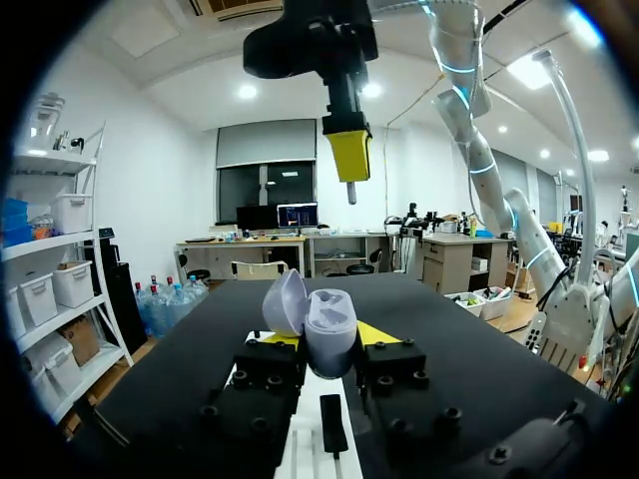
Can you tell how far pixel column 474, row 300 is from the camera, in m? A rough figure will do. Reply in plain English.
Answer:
Roughly 1.5m from the viewpoint.
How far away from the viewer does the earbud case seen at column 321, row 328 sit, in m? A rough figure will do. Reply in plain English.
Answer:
The earbud case seen at column 321, row 328 sits about 0.1m away.
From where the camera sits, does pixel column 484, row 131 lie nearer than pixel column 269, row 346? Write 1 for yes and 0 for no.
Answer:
0
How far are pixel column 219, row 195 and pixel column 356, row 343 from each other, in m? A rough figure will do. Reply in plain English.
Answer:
About 3.4m, straight-line.
